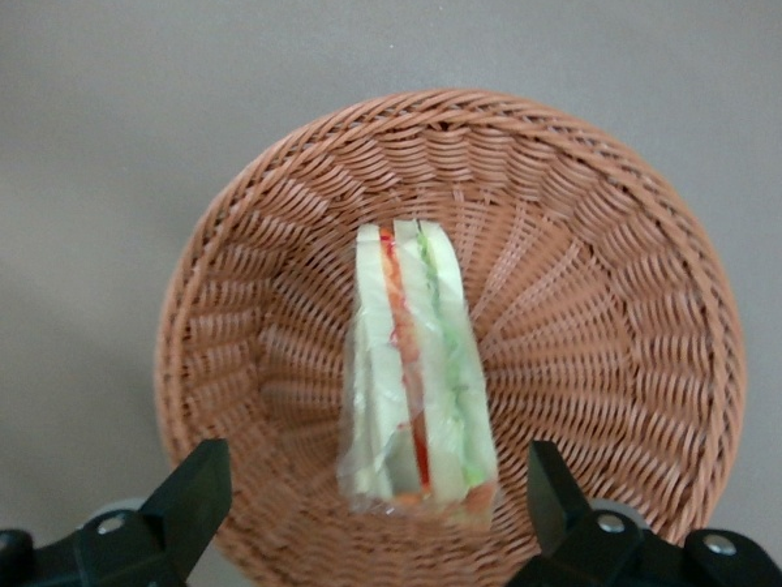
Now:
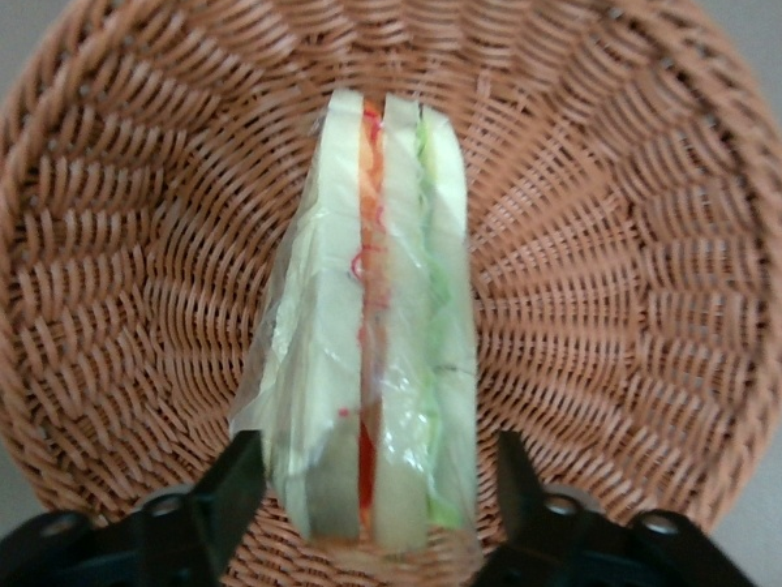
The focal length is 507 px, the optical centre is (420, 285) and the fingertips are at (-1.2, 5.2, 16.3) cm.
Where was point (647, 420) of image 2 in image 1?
[656, 407]
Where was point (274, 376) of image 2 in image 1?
[360, 426]
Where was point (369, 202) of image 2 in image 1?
[394, 296]
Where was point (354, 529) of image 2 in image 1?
[421, 492]
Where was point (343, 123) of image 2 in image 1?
[368, 248]
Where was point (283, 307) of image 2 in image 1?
[357, 377]
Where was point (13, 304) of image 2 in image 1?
[183, 379]
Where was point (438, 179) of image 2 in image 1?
[438, 268]
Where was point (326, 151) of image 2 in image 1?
[360, 271]
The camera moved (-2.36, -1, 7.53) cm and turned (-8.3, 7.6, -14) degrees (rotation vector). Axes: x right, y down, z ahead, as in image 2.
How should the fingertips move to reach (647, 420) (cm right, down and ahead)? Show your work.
Match in image 1: (656, 407)
Lens distortion: small
Corrected for the turn = (656, 407) rotated by (8.3, -7.6, 14) degrees = (549, 369)
Parallax in x = 549 - 647 = -98 px
Pixels from centre = 549 - 420 = 129 px
Depth = (focal length * move right - pixels from centre * move ahead) / parallax = (507 * (-2.36) - 129 * 7.53) / (-98) = (-1196.52 - 971.37) / (-98) = -2167.89 / (-98) = 22.1 cm
Right of the camera = (x - centre x) * depth / focal length = (647 - 420) * 22.1 / 507 = 9.9 cm
Down from the camera = (y - centre y) * depth / focal length = (420 - 285) * 22.1 / 507 = 5.9 cm
From the fingertips = (right, down, depth) - fingertips = (9.9, 5.9, 22.1) - (-1.2, 5.2, 16.3) = (11.1, 0.7, 5.8) cm
Between the fingers? no
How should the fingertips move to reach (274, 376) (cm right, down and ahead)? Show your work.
Match in image 1: (360, 426)
Lens distortion: small
Corrected for the turn = (360, 426) rotated by (8.3, -7.6, 14) degrees = (270, 326)
Parallax in y = 326 - 376 = -50 px
Pixels from centre = 326 - 285 = 41 px
Depth = (focal length * move down - pixels from centre * move ahead) / parallax = (507 * (-1) - 41 * 7.53) / (-50) = (-507 - 308.73) / (-50) = -815.73 / (-50) = 16.3 cm
Right of the camera = (x - centre x) * depth / focal length = (274 - 420) * 16.3 / 507 = -4.7 cm
Down from the camera = (y - centre y) * depth / focal length = (376 - 285) * 16.3 / 507 = 2.9 cm
From the fingertips = (right, down, depth) - fingertips = (-4.7, 2.9, 16.3) - (-1.2, 5.2, 16.3) = (-3.5, -2.3, 0.0) cm
Between the fingers? no
